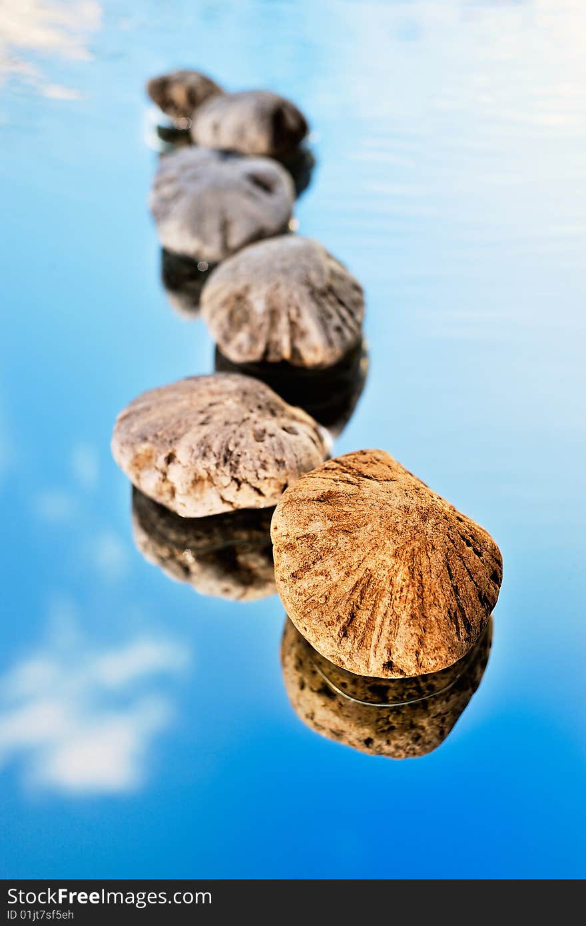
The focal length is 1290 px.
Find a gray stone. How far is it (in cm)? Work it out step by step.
Location: (216, 444)
Edges: (112, 444), (327, 446)
Span in the image = √((327 - 112)² + (446 - 444)²) = 215 px
Actual span ≈ 6.1 cm
Depth = focal length · actual span / span in the image = 1290 · 6.1 / 215 = 36.6 cm
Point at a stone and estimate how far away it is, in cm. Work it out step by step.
Location: (382, 569)
Edges: (291, 487), (471, 644)
Span in the image = √((471 - 291)² + (644 - 487)²) = 239 px
Actual span ≈ 5.8 cm
Depth = focal length · actual span / span in the image = 1290 · 5.8 / 239 = 31.3 cm
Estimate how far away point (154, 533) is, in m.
0.371
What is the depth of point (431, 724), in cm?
32.2
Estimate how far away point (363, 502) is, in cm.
32.3
